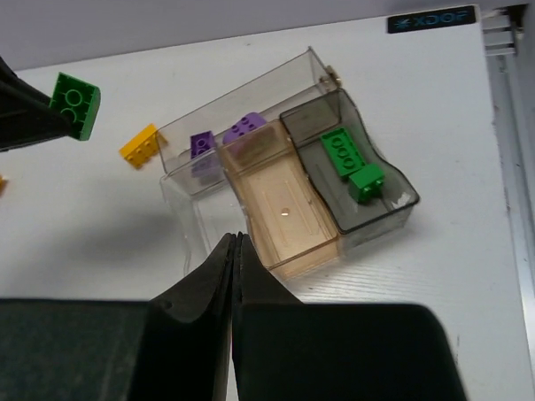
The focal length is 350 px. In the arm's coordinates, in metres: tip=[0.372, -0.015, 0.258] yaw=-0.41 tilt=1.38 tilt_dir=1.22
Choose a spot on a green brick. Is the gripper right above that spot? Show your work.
Green brick: at (343, 152)
Going straight down, the gripper lands at: (314, 325)
Error right in the image ~ 0.051 m
Error up in the image ~ 0.193 m
Image right, in the arm's axes = (cos(yaw), sin(yaw)) = (cos(-0.41), sin(-0.41)) = (0.917, -0.399)
Image up, in the arm's axes = (-sin(yaw), cos(yaw)) = (0.399, 0.917)
Move = error right * image right + error up * image up = 0.051 * (0.917, -0.399) + 0.193 * (0.399, 0.917) = (0.124, 0.157) m
New position = tip + move = (0.372, -0.015) + (0.124, 0.157) = (0.496, 0.142) m
Distance to move = sqrt(0.124**2 + 0.157**2) = 0.200 m
Lined up (within 0.02 m)? 0.200 >= 0.02, so no
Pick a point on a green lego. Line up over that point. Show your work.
Green lego: at (75, 99)
Going straight down, the gripper lands at: (314, 325)
Error right in the image ~ -0.162 m
Error up in the image ~ 0.159 m
Image right, in the arm's axes = (cos(yaw), sin(yaw)) = (cos(-0.41), sin(-0.41)) = (0.917, -0.399)
Image up, in the arm's axes = (-sin(yaw), cos(yaw)) = (0.399, 0.917)
Move = error right * image right + error up * image up = -0.162 * (0.917, -0.399) + 0.159 * (0.399, 0.917) = (-0.085, 0.210) m
New position = tip + move = (0.372, -0.015) + (-0.085, 0.210) = (0.287, 0.195) m
Distance to move = sqrt((-0.085)**2 + 0.210**2) = 0.227 m
Lined up to begin with (within 0.02 m)? 0.227 >= 0.02, so no
